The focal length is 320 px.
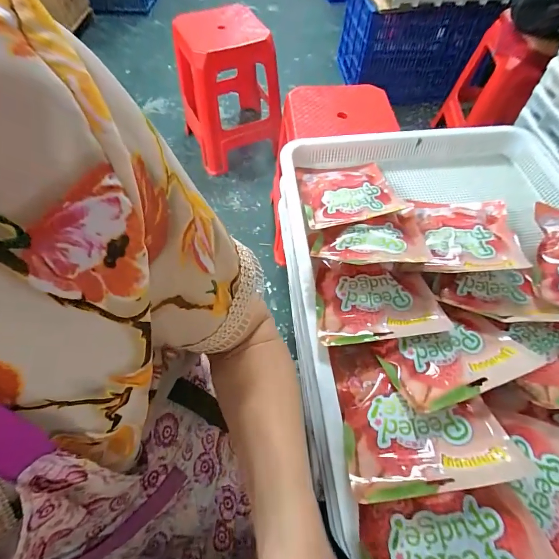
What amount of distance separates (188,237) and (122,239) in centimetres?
5.0

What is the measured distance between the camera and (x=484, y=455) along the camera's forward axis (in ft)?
0.978

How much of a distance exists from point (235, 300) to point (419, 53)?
1.955m

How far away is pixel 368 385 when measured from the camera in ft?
1.216

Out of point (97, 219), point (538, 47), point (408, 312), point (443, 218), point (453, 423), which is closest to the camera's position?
point (97, 219)

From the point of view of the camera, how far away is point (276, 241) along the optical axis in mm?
1229

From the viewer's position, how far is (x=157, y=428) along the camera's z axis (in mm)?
300

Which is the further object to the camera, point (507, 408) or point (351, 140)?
point (351, 140)

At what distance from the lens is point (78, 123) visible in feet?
0.326

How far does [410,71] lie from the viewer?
1.711 meters

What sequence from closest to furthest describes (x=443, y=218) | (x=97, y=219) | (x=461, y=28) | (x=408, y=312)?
(x=97, y=219)
(x=408, y=312)
(x=443, y=218)
(x=461, y=28)

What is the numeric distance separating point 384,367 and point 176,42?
4.499 ft

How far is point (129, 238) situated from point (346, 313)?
0.327m

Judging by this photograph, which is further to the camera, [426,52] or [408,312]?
[426,52]

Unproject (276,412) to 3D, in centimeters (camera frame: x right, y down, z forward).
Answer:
(-0.2, 9.4, 22.8)

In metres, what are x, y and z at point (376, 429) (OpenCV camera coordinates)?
(0.099, 0.153, 0.329)

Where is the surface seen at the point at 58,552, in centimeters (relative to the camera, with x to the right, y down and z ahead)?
(-18.7, 23.1, 27.2)

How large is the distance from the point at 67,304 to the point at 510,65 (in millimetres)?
1583

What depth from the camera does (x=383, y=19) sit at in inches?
59.30

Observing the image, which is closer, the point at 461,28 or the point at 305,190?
the point at 305,190

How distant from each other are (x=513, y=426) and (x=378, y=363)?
147 mm

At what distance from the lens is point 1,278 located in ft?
0.375

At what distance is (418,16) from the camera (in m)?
1.432
